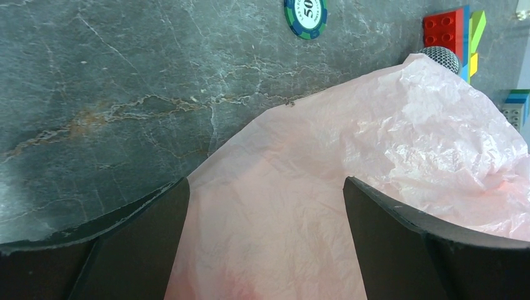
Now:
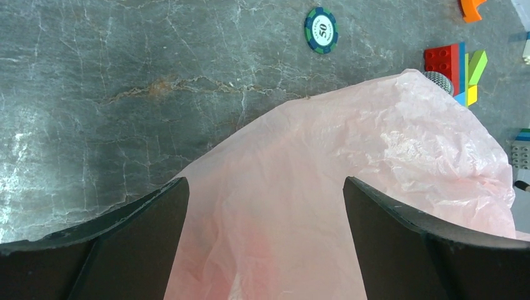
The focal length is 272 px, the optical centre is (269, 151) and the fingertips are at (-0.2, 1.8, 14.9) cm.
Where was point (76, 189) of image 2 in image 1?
out of view
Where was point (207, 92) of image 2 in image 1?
[161, 115]
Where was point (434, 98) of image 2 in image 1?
[446, 87]
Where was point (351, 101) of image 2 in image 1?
[346, 108]
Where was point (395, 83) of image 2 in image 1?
[400, 77]
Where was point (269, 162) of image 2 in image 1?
[250, 195]
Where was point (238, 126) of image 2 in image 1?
[210, 152]
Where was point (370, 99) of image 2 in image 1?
[371, 103]
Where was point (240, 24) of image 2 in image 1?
[197, 12]
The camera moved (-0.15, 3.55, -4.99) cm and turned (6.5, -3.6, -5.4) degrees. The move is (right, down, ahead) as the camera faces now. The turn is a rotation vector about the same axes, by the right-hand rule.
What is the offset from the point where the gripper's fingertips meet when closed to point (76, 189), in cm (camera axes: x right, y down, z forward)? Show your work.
Match in image 1: out of view, so can't triangulate
Estimated depth ≈ 15.6 cm
Right of the camera = (x - centre x) * depth / focal length = (76 - 269) * 15.6 / 272 = -11.1 cm
Down from the camera = (y - centre y) * depth / focal length = (189 - 151) * 15.6 / 272 = 2.2 cm
From the fingertips = (right, down, depth) - fingertips = (-11.1, 2.2, 15.6) - (-0.2, 1.8, 14.9) = (-10.9, 0.4, 0.7) cm
Would closing now pinch that exact spot? no
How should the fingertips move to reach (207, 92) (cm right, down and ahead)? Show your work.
Match in image 1: (161, 115)
Lens distortion: small
With the camera's turn undone = (161, 115) rotated by (-6.5, 3.6, 5.4) degrees = (184, 138)
Parallax in y = 138 - 92 = 46 px
Pixels from centre = 138 - 151 = -13 px
Depth = (focal length * move down - pixels from centre * move ahead) / parallax = (272 * 3.55 - (-13) * (-4.99)) / 46 = (965.6 - 64.87) / 46 = 900.73 / 46 = 19.6 cm
Right of the camera = (x - centre x) * depth / focal length = (207 - 269) * 19.6 / 272 = -4.5 cm
Down from the camera = (y - centre y) * depth / focal length = (92 - 151) * 19.6 / 272 = -4.3 cm
From the fingertips = (right, down, depth) - fingertips = (-4.5, -4.3, 19.6) - (-0.2, 1.8, 14.9) = (-4.3, -6.1, 4.7) cm
Would closing now pinch that exact spot? no
